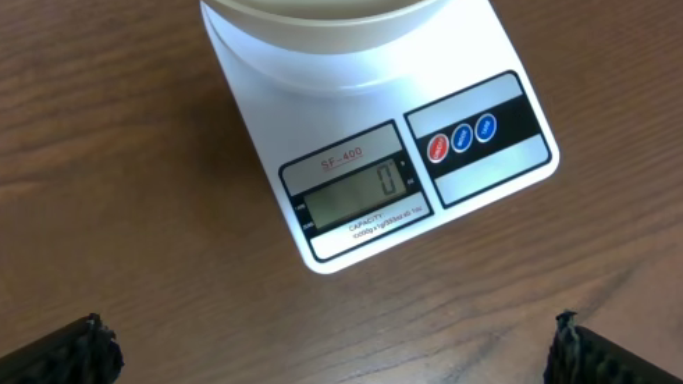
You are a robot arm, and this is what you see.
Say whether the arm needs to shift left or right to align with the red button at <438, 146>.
Right
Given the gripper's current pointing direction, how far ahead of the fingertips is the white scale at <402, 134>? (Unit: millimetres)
About 159 millimetres
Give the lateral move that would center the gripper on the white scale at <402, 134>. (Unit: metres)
Right by 0.036 metres
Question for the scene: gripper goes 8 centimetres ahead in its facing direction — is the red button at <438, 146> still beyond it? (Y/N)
Y
